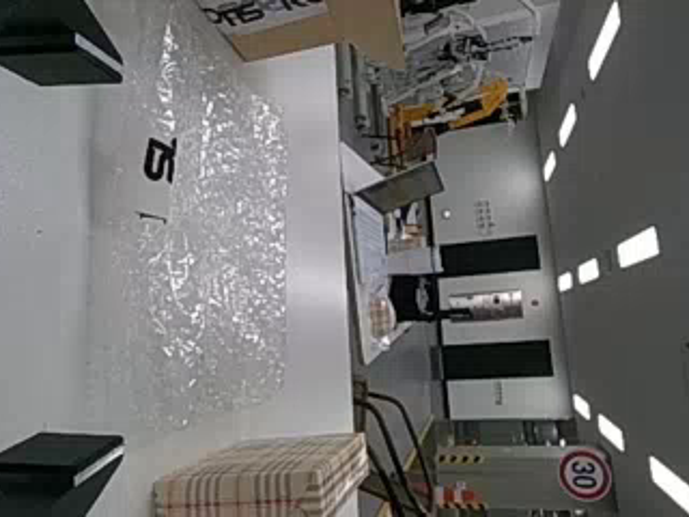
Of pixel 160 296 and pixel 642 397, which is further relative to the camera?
pixel 642 397

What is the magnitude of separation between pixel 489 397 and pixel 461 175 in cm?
483.3

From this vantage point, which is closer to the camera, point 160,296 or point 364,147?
point 160,296

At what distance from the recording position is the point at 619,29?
15.789 ft

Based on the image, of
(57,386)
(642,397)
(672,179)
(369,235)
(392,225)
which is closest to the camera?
(57,386)

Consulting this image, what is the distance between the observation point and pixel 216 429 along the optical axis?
1.140 feet

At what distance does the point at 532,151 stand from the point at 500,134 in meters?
0.754

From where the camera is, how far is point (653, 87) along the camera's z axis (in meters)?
4.139

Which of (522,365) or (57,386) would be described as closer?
(57,386)

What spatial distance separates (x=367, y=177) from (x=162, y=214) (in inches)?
48.41

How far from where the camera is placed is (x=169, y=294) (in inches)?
11.95

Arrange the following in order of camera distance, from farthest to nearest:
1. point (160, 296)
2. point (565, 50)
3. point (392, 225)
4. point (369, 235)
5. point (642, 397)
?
1. point (565, 50)
2. point (642, 397)
3. point (392, 225)
4. point (369, 235)
5. point (160, 296)

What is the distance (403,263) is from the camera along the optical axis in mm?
1619

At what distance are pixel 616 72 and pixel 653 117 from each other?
1.152 m

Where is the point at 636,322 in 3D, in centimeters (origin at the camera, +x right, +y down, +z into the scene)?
(329.2, 71.8, 519.5)

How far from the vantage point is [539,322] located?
9661 millimetres

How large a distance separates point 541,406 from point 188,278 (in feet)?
35.299

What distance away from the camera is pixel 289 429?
18.71 inches

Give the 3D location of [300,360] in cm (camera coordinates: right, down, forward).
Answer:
(-4.9, 11.5, 52.5)

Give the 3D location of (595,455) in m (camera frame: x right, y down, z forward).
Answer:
(2.300, 1.810, 4.229)

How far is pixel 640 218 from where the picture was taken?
15.792 ft

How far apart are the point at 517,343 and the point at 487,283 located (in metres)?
1.423

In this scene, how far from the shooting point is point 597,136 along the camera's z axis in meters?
5.995
